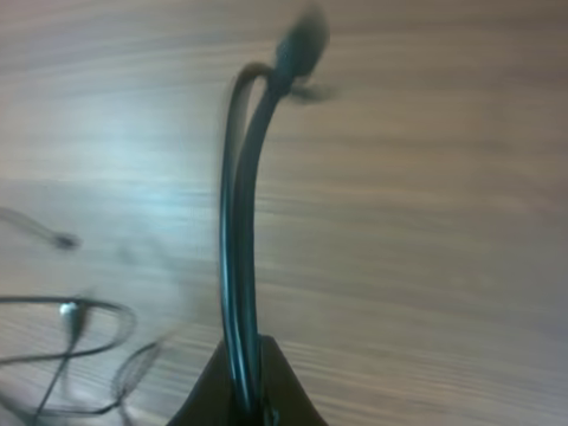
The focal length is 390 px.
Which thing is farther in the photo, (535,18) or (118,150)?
(118,150)

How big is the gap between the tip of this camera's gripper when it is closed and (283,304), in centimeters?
25.4

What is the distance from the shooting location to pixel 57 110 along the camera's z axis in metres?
0.42

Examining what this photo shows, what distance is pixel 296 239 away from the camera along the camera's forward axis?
0.35m

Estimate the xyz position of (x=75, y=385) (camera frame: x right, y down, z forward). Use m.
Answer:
(-0.219, 0.181, 0.382)

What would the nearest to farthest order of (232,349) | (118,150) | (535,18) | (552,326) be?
(232,349) < (552,326) < (535,18) < (118,150)

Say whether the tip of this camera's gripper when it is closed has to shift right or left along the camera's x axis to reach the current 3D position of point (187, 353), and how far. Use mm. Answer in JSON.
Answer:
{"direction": "left", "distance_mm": 84}

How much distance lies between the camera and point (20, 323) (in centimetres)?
40.5

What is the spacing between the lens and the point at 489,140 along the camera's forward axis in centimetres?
32.1

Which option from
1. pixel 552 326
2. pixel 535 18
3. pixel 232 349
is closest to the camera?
pixel 232 349

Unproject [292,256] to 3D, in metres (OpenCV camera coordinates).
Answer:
(0.007, 0.039, 0.346)

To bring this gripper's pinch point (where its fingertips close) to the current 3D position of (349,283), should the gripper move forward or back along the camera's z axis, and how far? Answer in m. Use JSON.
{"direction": "forward", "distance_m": 0.239}

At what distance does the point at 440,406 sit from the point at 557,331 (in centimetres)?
10.2

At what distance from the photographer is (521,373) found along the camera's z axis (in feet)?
0.98

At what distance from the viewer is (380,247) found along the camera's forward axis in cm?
33.1

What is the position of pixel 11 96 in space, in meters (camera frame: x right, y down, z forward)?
(-0.337, -0.144, 0.442)

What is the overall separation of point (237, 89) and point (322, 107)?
0.09m

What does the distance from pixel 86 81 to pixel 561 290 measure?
1.613 ft

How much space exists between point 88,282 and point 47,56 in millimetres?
277

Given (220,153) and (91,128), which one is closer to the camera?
(220,153)

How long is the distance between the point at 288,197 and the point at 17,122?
351 mm

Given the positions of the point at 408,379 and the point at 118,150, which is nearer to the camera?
the point at 408,379

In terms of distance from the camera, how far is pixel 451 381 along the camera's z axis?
30.9 cm

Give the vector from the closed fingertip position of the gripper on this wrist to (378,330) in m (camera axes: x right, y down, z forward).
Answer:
(0.085, 0.063, 0.230)

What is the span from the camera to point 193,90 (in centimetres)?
38.6

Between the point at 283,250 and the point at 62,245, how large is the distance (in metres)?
0.25

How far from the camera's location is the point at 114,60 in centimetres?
41.2
